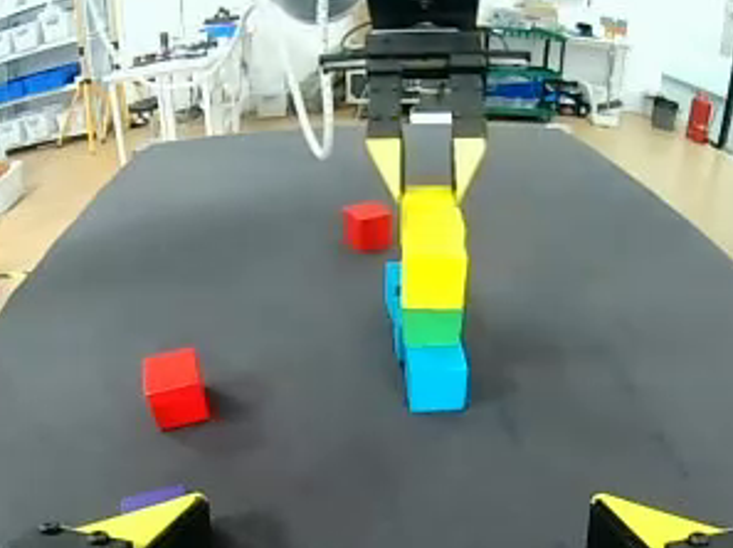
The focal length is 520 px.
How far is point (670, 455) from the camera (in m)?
0.26
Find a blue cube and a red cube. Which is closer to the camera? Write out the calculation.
Blue cube: at (433, 369), depth ≈ 27.1 cm
Red cube: at (173, 388), depth ≈ 24.6 cm
Depths: 24.6 < 27.1
Closer to the camera: red cube
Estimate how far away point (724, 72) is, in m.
3.61
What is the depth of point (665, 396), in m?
0.29
